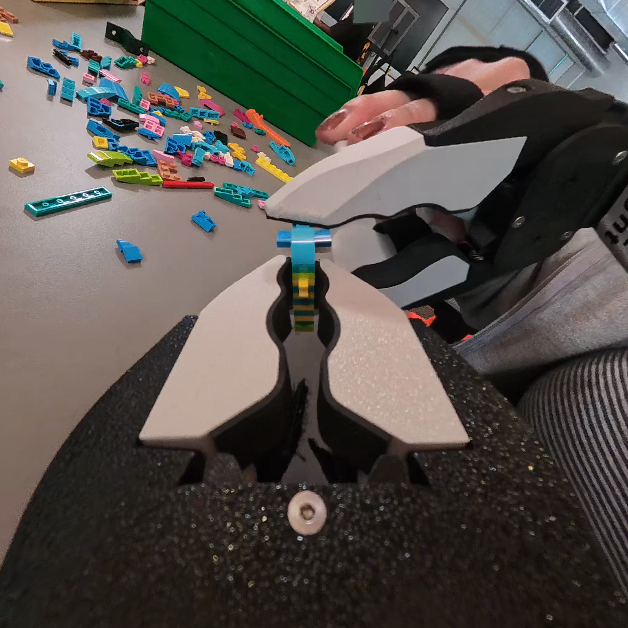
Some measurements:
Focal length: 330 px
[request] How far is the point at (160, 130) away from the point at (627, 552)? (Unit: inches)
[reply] About 16.2 in apart.
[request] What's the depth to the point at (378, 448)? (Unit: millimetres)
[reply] Roughly 69 mm from the viewpoint.
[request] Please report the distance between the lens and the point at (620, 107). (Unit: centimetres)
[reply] Depth: 11.9 cm.
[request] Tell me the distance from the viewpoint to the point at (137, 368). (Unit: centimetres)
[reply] Somewhere near 7.8 cm.
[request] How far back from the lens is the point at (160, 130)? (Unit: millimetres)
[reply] 277 mm, roughly.
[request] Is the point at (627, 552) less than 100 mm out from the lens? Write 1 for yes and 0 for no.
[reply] 0
